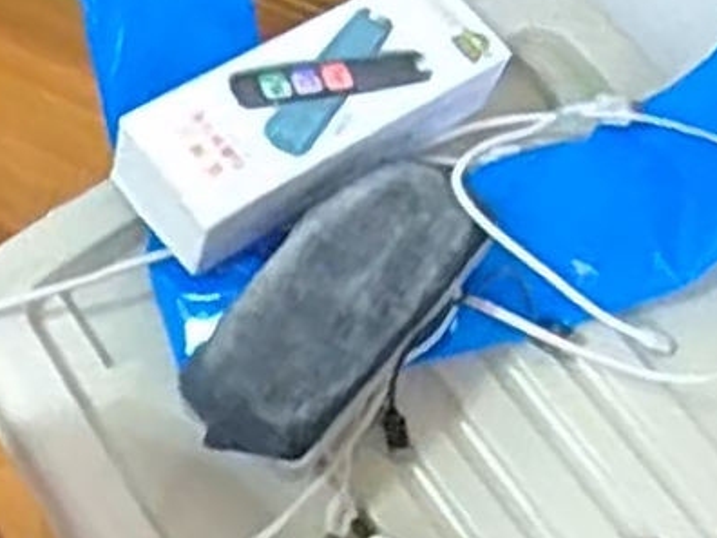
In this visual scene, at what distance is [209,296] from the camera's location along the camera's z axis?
56.2 centimetres

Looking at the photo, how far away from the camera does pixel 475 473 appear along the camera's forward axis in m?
0.567

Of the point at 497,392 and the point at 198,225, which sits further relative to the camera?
the point at 497,392

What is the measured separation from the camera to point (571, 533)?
0.560m

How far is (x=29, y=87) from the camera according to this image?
1013mm

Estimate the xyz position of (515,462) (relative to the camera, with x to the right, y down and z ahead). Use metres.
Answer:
(0.067, 0.083, 0.571)

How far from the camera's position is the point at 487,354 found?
0.580m

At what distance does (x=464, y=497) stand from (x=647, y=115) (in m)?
0.206

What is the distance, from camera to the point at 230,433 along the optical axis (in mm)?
486

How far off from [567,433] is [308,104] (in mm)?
180

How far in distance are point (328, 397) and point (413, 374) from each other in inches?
3.34

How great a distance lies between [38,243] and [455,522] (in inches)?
8.65

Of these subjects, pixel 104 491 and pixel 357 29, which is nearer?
pixel 104 491

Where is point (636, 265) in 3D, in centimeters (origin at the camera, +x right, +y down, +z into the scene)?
(12.3, -0.1, 60.5)

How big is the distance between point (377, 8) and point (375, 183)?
3.90 inches

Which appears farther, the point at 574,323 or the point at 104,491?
the point at 574,323

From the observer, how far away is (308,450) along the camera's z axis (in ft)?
1.619

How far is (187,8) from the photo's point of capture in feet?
1.924

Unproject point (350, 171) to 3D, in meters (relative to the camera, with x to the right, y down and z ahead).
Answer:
(-0.004, -0.042, 0.562)

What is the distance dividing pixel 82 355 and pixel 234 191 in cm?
10.1

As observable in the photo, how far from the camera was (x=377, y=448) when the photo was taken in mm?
561
